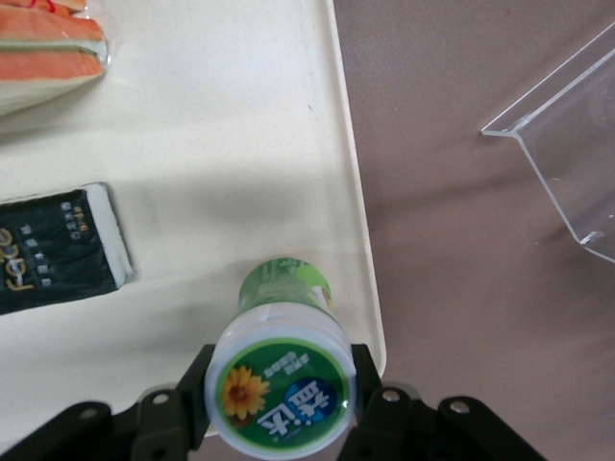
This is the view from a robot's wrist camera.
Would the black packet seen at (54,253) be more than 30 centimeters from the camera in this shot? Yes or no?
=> No.
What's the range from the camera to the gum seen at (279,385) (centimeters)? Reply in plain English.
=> It's about 12.7 centimeters away.
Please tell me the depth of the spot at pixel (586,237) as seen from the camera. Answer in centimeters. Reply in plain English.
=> Approximately 22.8 centimeters.
